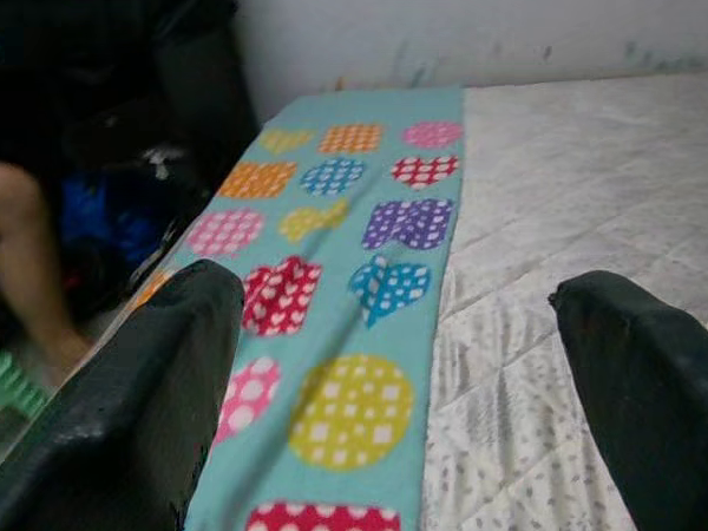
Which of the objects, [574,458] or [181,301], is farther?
[574,458]

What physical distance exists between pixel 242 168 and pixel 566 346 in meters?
1.01

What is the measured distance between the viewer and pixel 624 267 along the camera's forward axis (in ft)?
1.99

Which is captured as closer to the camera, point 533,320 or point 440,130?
point 533,320

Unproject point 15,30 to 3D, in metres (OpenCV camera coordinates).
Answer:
(-0.700, -0.488, 1.005)

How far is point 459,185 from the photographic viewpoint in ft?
2.75

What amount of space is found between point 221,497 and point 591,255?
21.11 inches

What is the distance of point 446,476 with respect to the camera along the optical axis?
16.76 inches

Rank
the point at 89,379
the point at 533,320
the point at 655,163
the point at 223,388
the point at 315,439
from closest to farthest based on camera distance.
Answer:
1. the point at 89,379
2. the point at 223,388
3. the point at 315,439
4. the point at 533,320
5. the point at 655,163

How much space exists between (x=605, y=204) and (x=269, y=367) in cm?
55.9

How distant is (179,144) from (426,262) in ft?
2.40

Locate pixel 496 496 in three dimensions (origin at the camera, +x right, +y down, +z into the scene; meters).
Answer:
(0.123, 0.199, 0.406)

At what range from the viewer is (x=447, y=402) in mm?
489

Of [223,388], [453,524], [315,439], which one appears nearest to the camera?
[223,388]

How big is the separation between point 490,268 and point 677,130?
0.54m

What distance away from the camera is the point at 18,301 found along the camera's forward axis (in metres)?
1.00

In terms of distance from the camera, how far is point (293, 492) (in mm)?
431

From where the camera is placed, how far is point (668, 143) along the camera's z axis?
85.0 cm

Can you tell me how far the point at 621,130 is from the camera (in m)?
0.92

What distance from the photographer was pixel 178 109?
1067 millimetres

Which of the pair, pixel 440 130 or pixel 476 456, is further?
pixel 440 130

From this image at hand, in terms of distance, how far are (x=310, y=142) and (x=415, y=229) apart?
456 millimetres

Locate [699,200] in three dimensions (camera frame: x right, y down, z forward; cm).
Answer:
(51.4, -9.8, 69.6)
